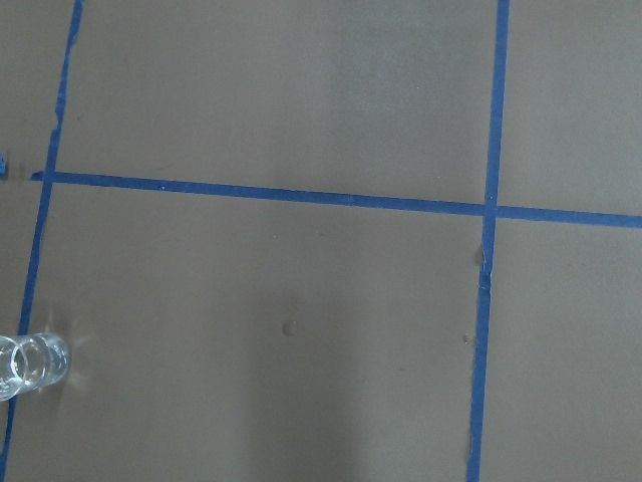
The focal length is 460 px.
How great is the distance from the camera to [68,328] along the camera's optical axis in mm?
418

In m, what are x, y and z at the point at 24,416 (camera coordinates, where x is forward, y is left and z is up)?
(0.413, 0.266, -0.158)

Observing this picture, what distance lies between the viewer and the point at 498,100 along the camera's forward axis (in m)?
0.403

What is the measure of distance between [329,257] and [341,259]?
0.035ft

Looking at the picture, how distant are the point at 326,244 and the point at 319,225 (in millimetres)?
18

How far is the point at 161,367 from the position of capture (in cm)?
40.6

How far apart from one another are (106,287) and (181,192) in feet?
0.357

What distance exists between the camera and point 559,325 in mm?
379

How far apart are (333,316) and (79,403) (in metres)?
0.238

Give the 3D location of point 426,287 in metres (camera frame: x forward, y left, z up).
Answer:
(0.392, -0.088, -0.041)

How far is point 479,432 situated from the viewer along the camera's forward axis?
376mm

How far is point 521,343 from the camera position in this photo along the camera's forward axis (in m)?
0.380

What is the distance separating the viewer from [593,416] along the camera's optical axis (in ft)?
1.212

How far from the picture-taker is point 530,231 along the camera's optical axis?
389 millimetres

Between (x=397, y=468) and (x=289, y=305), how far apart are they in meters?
0.160

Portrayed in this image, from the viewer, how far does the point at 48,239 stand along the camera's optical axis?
429 mm

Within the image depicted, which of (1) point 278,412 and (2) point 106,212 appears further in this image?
(2) point 106,212

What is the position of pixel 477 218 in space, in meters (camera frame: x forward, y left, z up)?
(0.394, -0.132, 0.018)

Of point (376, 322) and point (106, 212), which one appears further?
point (106, 212)

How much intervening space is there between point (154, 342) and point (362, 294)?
18.8 cm
